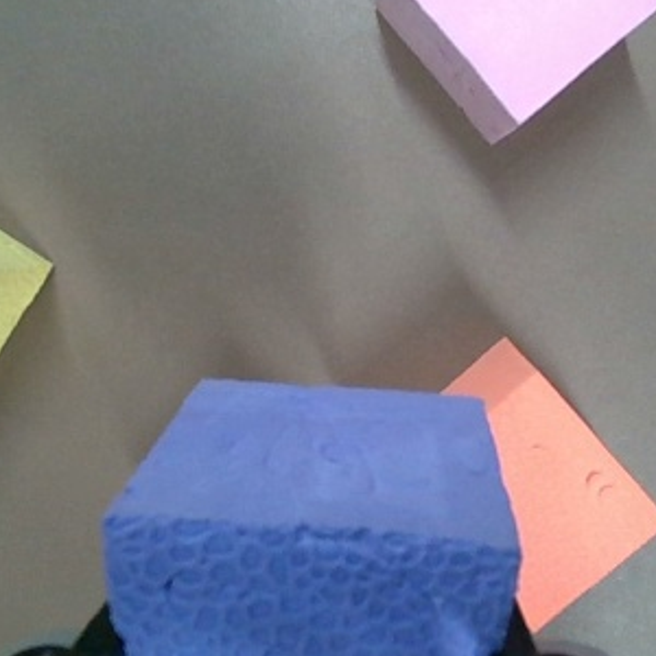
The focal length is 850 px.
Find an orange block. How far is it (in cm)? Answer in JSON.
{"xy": [582, 514], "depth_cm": 24.1}
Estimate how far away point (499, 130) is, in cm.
26.3
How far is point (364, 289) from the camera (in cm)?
29.8
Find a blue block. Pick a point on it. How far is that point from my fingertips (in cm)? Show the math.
Where the fingertips would meet: pixel (321, 620), depth ≈ 16.4 cm
Blue block: pixel (311, 543), depth ≈ 11.4 cm
Forward = object depth − fingertip depth = 11.4 − 16.4 = -5.0 cm
Right of the fingertips ≈ 0.2 cm
Down from the fingertips ≈ -2.9 cm
Distance = √(forward² + right² + down²) = √((-5.0)² + 0.2² + (-2.9)²) = 5.8 cm
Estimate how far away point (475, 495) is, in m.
0.128
